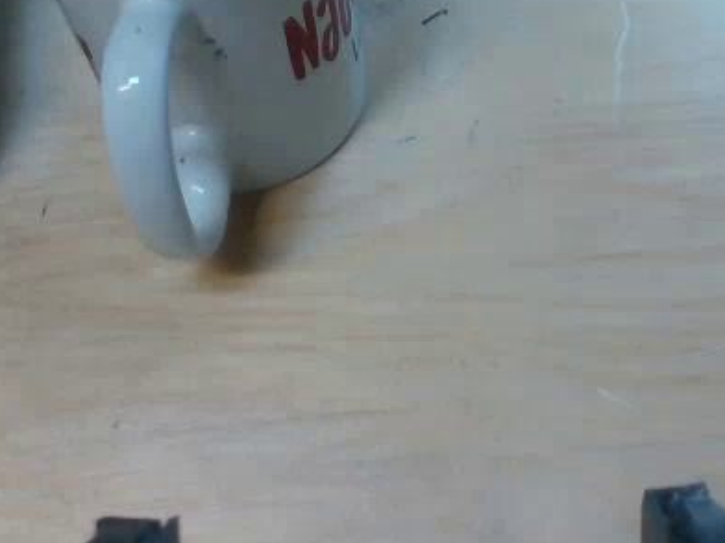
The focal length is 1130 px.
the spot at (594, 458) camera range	0.292 m.
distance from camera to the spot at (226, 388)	0.316 m.
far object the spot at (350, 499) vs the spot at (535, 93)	The spot at (535, 93).
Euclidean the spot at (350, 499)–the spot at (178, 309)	0.081 m.
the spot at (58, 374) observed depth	0.326 m.
